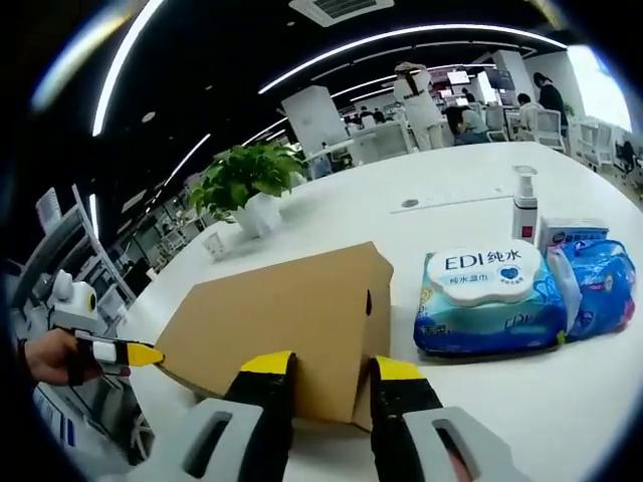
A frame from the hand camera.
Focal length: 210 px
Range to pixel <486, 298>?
12.5 cm
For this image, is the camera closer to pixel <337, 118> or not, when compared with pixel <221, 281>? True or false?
False
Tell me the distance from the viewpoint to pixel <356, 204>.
55.5 cm
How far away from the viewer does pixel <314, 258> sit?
18.9 cm
